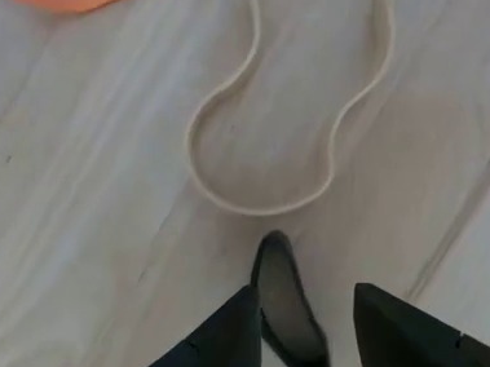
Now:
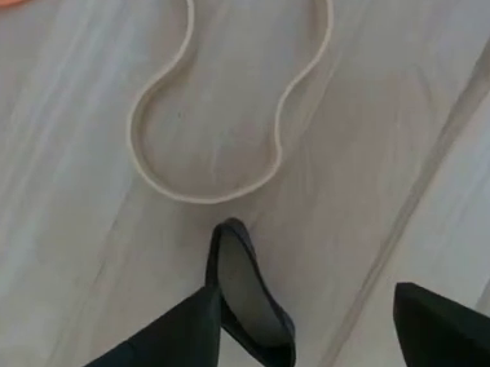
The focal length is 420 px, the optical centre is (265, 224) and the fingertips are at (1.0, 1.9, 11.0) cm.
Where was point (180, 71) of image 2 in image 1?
[240, 86]
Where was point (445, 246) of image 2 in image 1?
[485, 275]
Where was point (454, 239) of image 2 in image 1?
out of view
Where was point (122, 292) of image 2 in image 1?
[162, 296]
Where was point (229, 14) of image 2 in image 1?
[293, 33]
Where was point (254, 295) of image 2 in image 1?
[293, 308]
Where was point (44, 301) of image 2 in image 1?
[84, 300]
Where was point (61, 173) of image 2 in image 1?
[115, 176]
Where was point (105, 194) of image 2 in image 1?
[156, 198]
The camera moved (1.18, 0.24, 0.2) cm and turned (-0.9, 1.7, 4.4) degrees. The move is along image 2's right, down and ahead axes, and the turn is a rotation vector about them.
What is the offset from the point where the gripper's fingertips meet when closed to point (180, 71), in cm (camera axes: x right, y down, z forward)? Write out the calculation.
In image 1: (240, 86)
Lens distortion: small
Corrected for the turn = (240, 86) rotated by (0.9, -1.7, -4.4) degrees = (216, 81)
Shift in x = 216 - 180 = 36 px
Pixels from centre = 216 - 265 = -49 px
Depth = (focal length × move right - pixels from centre × move ahead) / shift = (420 × 1.18 - (-49) × 0.2) / 36 = (495.6 - (-9.8)) / 36 = 505.4 / 36 = 14.0 cm
Right of the camera = (x - centre x) × depth / focal length = (180 - 265) × 14.0 / 420 = -2.8 cm
Down from the camera = (y - centre y) × depth / focal length = (71 - 224) × 14.0 / 420 = -5.1 cm
From the fingertips = (right, down, depth) - fingertips = (-2.8, -5.1, 14.0) - (1.0, 1.9, 11.0) = (-3.8, -7.0, 3.0) cm
If I closed now, would that point be between the fingertips? no
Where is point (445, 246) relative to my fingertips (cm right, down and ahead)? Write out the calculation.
In image 1: (485, 275)
Lens distortion: small
Corrected for the turn = (485, 275) rotated by (0.9, -1.7, -4.4) degrees = (472, 251)
Shift in x = 472 - 445 = 27 px
Pixels from centre = 472 - 265 = 207 px
Depth = (focal length × move right - pixels from centre × move ahead) / shift = (420 × 1.18 - 207 × 0.2) / 27 = (495.6 - 41.4) / 27 = 454.2 / 27 = 16.8 cm
Right of the camera = (x - centre x) × depth / focal length = (445 - 265) × 16.8 / 420 = 7.2 cm
Down from the camera = (y - centre y) × depth / focal length = (246 - 224) × 16.8 / 420 = 0.9 cm
From the fingertips = (right, down, depth) - fingertips = (7.2, 0.9, 16.8) - (1.0, 1.9, 11.0) = (6.2, -1.0, 5.8) cm
If I closed now, would that point be between the fingertips? no
